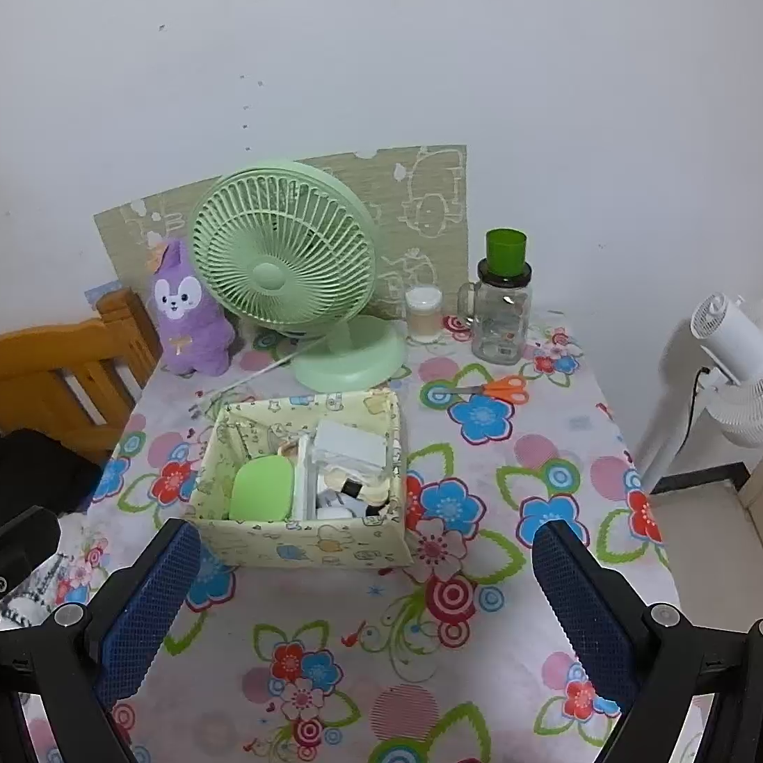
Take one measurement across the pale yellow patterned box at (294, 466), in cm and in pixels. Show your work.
Real size ≈ 17.5 cm
Edge pixels: (290, 397), (301, 567)
Apparent size = √((301 - 290)² + (567 - 397)²) = 170 px
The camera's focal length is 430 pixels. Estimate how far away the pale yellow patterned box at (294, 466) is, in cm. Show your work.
Depth = focal length · real size / apparent size = 430 · 17.5 / 170 = 44.3 cm
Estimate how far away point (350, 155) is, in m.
0.521
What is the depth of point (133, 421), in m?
0.614
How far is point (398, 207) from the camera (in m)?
0.575
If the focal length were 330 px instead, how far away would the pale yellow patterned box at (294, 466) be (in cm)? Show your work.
Depth = focal length · real size / apparent size = 330 · 17.5 / 170 = 34.0 cm
